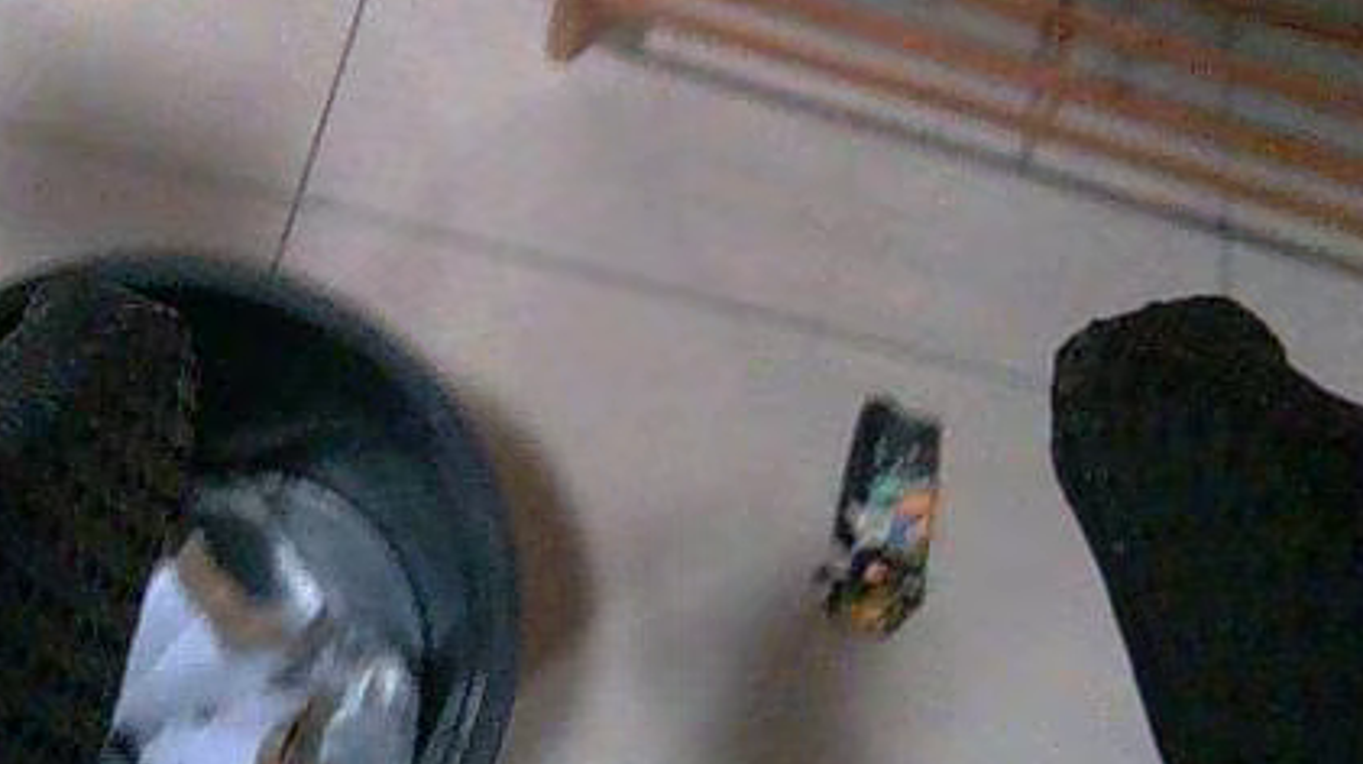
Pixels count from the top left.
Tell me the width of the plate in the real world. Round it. Not in the image.
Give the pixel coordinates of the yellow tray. Not in frame.
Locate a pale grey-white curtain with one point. Not in frame.
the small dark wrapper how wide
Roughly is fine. 48 mm.
